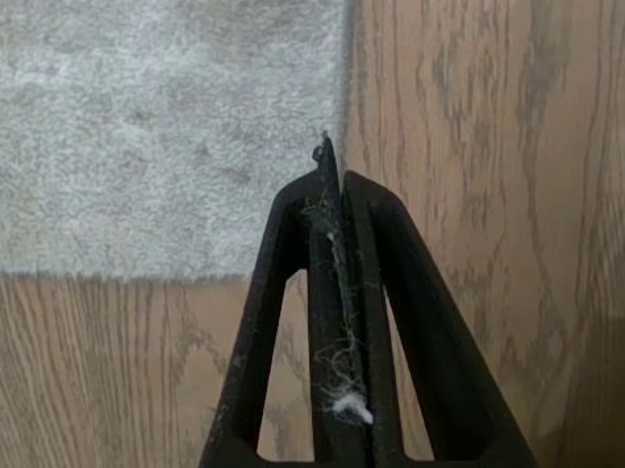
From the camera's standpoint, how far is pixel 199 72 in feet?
1.447

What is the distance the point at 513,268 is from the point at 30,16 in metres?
0.309

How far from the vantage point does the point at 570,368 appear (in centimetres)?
54.7

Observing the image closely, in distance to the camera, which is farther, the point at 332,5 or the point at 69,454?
the point at 69,454

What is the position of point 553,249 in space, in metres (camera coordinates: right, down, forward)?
(0.141, 0.009, 0.511)

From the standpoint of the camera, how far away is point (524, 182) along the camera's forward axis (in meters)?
0.494

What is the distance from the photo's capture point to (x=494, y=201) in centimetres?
49.9

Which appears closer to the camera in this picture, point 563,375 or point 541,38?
point 541,38

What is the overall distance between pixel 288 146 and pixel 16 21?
0.513ft

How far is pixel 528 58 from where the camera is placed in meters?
0.464

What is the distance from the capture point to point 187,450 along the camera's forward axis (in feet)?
1.855

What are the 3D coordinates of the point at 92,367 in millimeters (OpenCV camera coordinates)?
(-142, 86, 537)

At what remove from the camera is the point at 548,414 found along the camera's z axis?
0.561m

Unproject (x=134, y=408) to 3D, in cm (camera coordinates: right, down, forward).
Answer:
(-11.7, 11.5, 55.1)

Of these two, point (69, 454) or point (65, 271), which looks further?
point (69, 454)

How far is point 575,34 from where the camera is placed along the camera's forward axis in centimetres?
46.0

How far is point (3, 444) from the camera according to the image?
0.561 metres

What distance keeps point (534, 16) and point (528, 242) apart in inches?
5.19

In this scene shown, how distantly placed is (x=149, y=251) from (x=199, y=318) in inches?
2.75

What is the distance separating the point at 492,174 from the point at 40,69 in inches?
10.10

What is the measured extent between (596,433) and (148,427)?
296 mm
